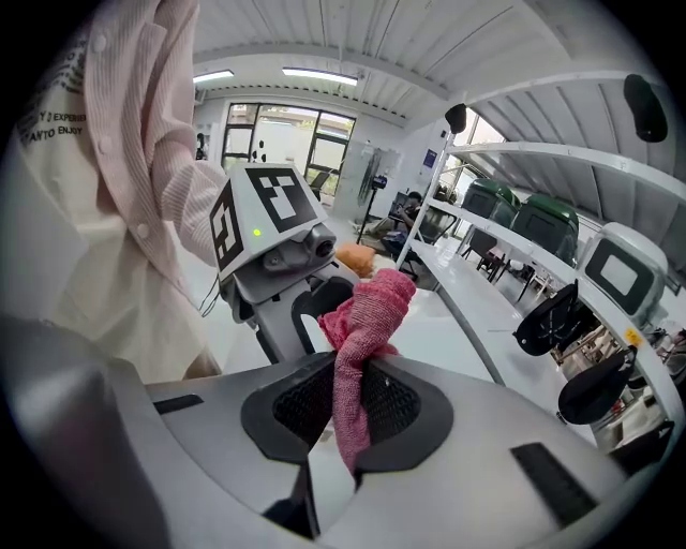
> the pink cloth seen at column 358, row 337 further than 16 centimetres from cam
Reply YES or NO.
NO
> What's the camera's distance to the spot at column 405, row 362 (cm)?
Approximately 8.3 centimetres
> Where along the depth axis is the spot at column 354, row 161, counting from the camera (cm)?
Approximately 342.5 centimetres
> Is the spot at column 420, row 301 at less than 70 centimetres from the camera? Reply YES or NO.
NO
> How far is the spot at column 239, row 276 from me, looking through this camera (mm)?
Approximately 95 millimetres
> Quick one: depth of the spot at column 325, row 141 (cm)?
Approximately 340.6 centimetres
